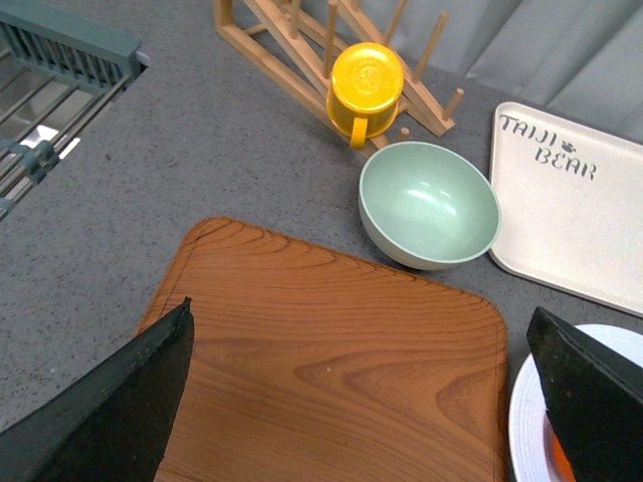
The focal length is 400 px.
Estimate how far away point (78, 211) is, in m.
0.366
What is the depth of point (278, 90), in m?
0.495
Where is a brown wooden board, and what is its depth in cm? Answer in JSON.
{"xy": [332, 402], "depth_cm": 30.7}
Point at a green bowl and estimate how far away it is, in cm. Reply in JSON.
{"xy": [430, 204], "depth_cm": 42.2}
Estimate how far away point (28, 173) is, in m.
0.412
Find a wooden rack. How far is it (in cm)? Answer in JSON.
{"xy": [292, 45], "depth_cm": 43.6}
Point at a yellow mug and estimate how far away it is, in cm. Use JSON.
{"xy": [366, 88], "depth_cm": 36.3}
